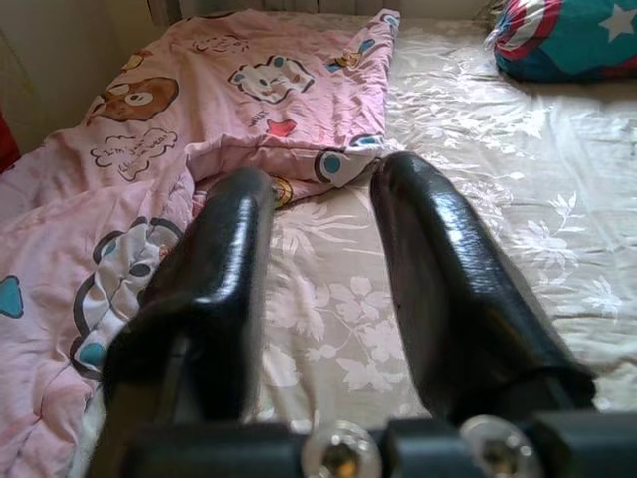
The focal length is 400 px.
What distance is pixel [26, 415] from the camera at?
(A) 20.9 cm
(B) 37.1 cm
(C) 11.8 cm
B
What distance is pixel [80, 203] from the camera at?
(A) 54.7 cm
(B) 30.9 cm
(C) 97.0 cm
A
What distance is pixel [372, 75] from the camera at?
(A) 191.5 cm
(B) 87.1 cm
B
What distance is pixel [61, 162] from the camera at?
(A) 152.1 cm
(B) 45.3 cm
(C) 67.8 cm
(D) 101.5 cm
C
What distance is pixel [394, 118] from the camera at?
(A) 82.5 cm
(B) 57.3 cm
A
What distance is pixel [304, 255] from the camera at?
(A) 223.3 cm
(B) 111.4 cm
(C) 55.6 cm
C
